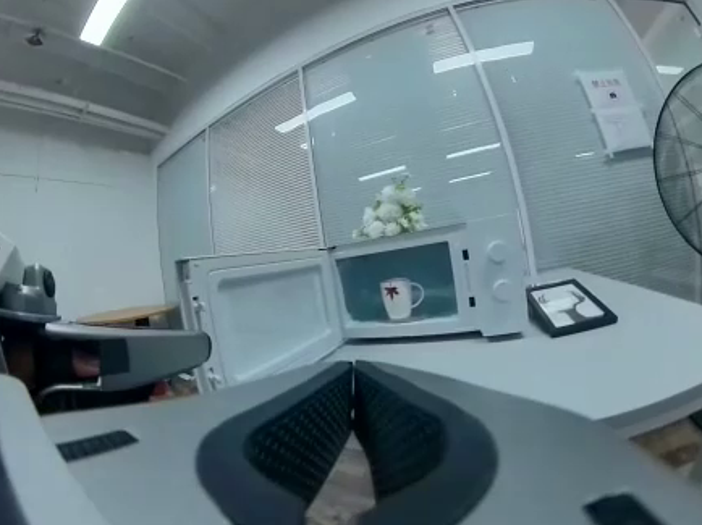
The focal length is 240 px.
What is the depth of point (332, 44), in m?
1.423
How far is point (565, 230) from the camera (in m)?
0.929
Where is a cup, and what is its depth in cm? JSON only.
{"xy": [400, 299], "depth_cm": 56.7}
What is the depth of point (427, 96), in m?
1.182
